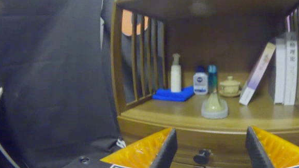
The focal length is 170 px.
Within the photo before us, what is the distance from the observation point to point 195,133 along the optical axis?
379 millimetres

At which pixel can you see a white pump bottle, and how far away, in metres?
[176,72], 0.709 metres

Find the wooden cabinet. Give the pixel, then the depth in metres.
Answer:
[216,123], 0.386 metres

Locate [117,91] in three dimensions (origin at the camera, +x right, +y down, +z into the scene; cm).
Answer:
(-10.2, 2.9, 51.7)

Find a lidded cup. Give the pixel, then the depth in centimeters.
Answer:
[230, 86], 56.3 centimeters

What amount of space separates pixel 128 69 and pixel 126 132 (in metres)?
0.83

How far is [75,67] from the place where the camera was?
1.23 meters

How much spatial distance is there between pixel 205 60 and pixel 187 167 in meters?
0.49

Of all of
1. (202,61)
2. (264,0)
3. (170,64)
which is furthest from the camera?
(170,64)

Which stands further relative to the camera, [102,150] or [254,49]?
[102,150]

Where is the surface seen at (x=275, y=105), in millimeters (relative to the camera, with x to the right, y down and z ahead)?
(382, 92, 413)

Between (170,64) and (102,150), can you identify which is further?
(102,150)

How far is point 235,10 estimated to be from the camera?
1.527 feet

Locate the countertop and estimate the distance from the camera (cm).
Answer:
[251,114], 39.4 cm

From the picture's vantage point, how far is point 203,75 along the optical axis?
64.8 centimetres

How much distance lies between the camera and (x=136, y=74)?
1.972 ft

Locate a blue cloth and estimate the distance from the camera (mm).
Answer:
[172,96], 632 mm

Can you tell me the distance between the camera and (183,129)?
1.296ft

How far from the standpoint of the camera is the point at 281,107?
0.38m

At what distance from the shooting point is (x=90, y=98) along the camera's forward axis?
132.7 cm

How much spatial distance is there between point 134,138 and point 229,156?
0.28m

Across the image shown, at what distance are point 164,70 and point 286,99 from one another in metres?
0.53
